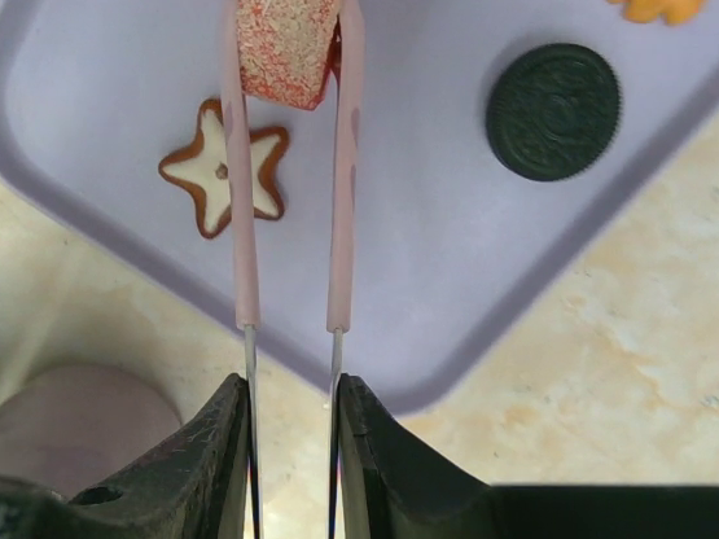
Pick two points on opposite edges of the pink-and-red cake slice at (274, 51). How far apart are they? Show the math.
Actual size ≈ 2.4 cm
Endpoints: (239, 51), (330, 51)
Size in pixels = 330 - 239 = 91 px
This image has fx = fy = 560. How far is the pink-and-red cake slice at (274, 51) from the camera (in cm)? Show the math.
Depth = focal length × actual size / size in pixels = 560 × 2.4 / 91 = 14.8 cm
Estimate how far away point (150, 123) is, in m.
0.210
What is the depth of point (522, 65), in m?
0.190
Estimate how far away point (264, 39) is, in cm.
14.2
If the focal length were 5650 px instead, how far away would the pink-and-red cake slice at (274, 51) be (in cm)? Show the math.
Depth = focal length × actual size / size in pixels = 5650 × 2.4 / 91 = 149.0 cm
